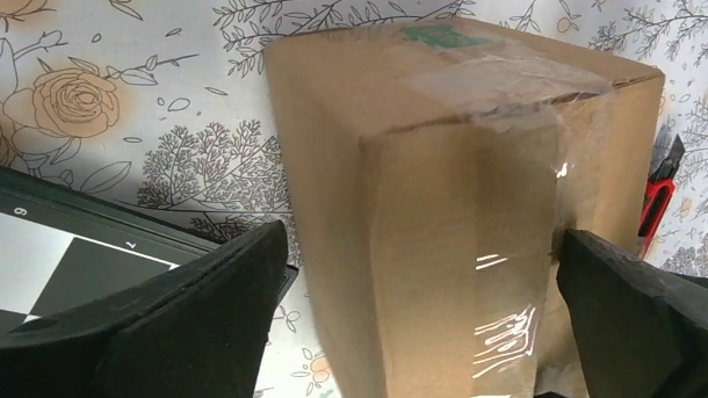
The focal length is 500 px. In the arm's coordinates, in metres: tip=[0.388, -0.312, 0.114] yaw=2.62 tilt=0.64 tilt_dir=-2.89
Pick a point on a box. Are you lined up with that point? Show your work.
Box: pixel (456, 121)
Spot straight below the gripper: (422, 240)
Offset right in the image ≈ -0.002 m
Offset up in the image ≈ 0.043 m
Image right, in the arm's axes = (cos(yaw), sin(yaw)) = (cos(2.62), sin(2.62)) = (-0.867, 0.498)
Image up, in the arm's axes = (-sin(yaw), cos(yaw)) = (-0.498, -0.867)
Move = offset right × image right + offset up × image up = -0.002 × (-0.867, 0.498) + 0.043 × (-0.498, -0.867) = (-0.020, -0.038) m
Goal = tip + move = (0.388, -0.312) + (-0.020, -0.038) = (0.368, -0.350) m
Distance to move = √((-0.020)² + (-0.038)²) = 0.043 m
Lined up (within 0.02 m)? 0.043 ≥ 0.02, so no
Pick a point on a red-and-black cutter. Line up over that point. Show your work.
Red-and-black cutter: pixel (660, 187)
Spot straight below the gripper: (422, 240)
Offset right in the image ≈ 0.230 m
Offset up in the image ≈ -0.072 m, after correcting for the viewing angle (in raw pixels, the point is above the landing spot)
Image right, in the arm's axes = (cos(yaw), sin(yaw)) = (cos(2.62), sin(2.62)) = (-0.867, 0.498)
Image up, in the arm's axes = (-sin(yaw), cos(yaw)) = (-0.498, -0.867)
Move = offset right × image right + offset up × image up = 0.230 × (-0.867, 0.498) + (-0.072) × (-0.498, -0.867) = (-0.164, 0.177) m
Goal = tip + move = (0.388, -0.312) + (-0.164, 0.177) = (0.224, -0.135) m
Distance to move = √((-0.164)² + 0.177²) = 0.241 m
Already lined up (within 0.02 m)? 0.241 ≥ 0.02, so no
